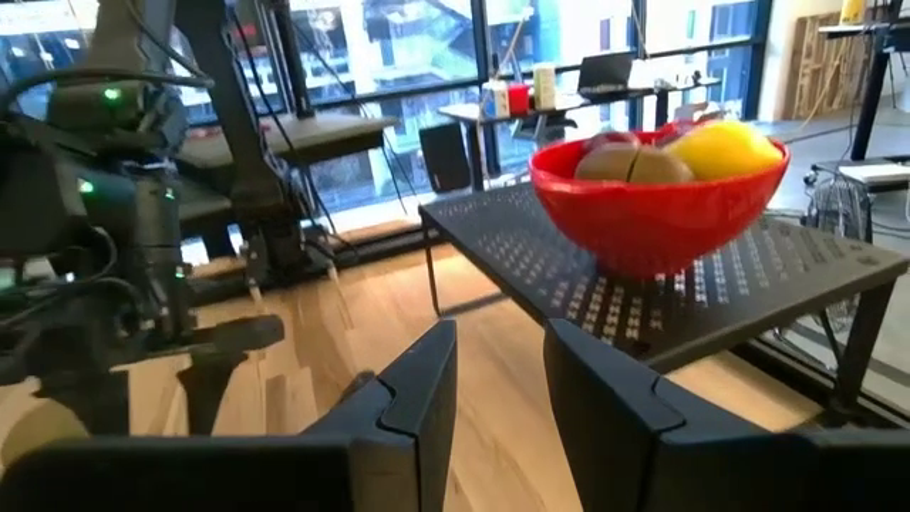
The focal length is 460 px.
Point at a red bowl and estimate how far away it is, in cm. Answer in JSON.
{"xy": [649, 226], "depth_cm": 24.1}
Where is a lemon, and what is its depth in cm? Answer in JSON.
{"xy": [725, 150], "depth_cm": 25.2}
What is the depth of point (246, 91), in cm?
55.4
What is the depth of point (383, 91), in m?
3.489
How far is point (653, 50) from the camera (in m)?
4.043
